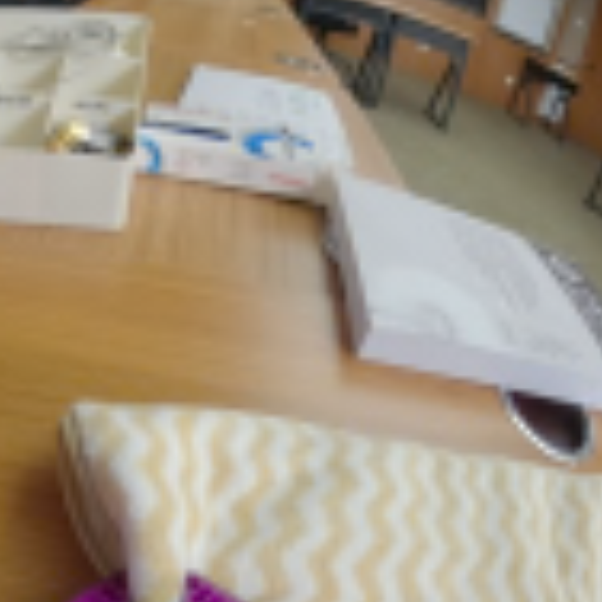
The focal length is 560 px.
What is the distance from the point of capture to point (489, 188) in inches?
124.76

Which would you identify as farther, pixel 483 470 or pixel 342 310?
pixel 342 310

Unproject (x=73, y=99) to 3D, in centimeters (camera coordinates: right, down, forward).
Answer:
(-14.8, -14.4, 34.7)

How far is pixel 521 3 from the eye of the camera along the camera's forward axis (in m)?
5.027

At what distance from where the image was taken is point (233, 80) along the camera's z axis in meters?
0.684

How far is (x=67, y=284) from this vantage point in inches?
11.88

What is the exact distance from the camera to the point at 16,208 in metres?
0.328

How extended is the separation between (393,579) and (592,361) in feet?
0.835

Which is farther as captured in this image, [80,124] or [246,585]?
[80,124]

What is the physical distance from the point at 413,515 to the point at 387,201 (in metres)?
0.286

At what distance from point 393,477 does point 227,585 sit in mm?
98

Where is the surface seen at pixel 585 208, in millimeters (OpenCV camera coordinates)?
(2220, -742, 3821)

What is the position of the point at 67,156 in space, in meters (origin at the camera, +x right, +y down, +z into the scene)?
(-0.138, -0.092, 0.316)

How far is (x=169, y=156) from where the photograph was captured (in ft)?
1.408

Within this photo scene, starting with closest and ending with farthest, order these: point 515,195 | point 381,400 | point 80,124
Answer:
point 381,400 < point 80,124 < point 515,195

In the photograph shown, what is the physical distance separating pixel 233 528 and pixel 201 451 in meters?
0.033

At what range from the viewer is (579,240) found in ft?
10.280

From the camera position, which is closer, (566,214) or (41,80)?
(41,80)

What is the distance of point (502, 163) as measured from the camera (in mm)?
3795

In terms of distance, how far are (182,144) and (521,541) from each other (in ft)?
1.187

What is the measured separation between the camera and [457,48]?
357.4cm

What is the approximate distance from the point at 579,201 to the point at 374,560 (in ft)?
14.315

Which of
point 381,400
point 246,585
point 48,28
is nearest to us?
point 246,585
